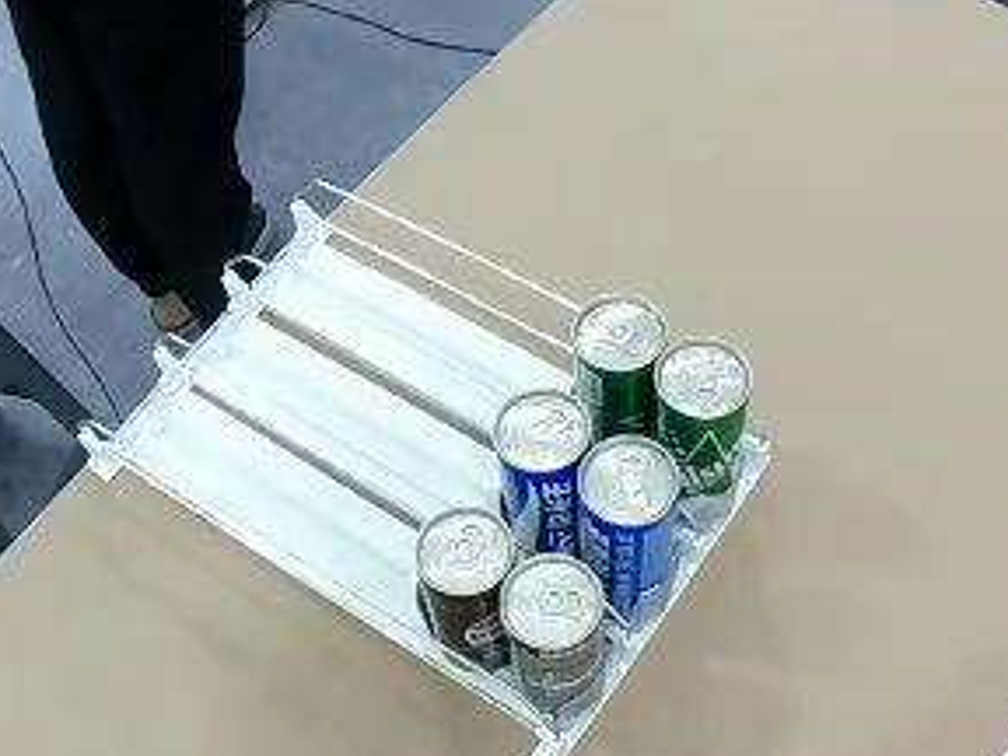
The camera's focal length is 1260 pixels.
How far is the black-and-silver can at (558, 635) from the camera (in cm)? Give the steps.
Physical size ≈ 4.7 cm
Endpoints: (509, 635), (603, 635)
Size in pixels = 603 − 509 = 94 px
Depth = focal length × physical size / size in pixels = 1260 × 4.7 / 94 = 63.0 cm
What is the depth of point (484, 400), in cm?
81.6
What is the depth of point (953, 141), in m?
0.878
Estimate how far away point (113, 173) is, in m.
1.566
